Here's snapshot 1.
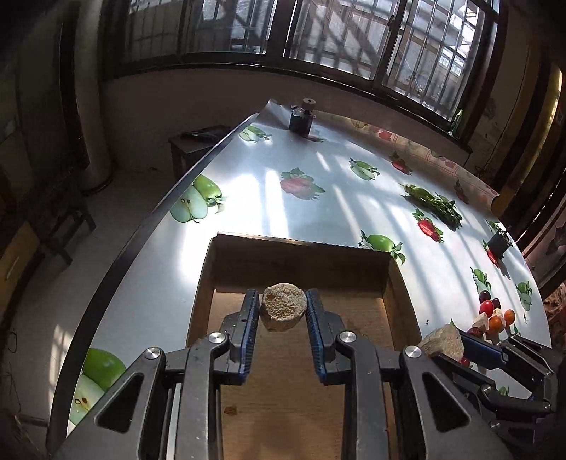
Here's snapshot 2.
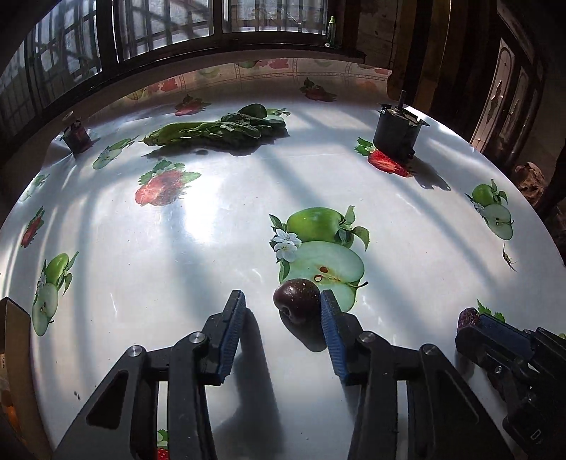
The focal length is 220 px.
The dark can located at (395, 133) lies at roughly 218 millimetres from the camera.
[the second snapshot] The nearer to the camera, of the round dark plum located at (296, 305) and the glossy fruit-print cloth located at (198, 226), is the round dark plum.
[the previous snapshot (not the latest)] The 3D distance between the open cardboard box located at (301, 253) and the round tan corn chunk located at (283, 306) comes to 113 millimetres.
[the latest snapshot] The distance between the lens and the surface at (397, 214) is 177 millimetres.
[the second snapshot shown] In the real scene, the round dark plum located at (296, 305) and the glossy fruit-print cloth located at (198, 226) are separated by 99 millimetres, point to point.
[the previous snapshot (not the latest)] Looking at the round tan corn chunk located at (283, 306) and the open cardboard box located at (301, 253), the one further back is the open cardboard box.
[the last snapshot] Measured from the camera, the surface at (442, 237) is 162 millimetres away.
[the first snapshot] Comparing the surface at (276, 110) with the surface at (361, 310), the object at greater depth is the surface at (276, 110).
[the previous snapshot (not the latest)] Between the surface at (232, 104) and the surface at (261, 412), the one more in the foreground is the surface at (261, 412).
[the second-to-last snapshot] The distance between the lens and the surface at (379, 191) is 394 millimetres.
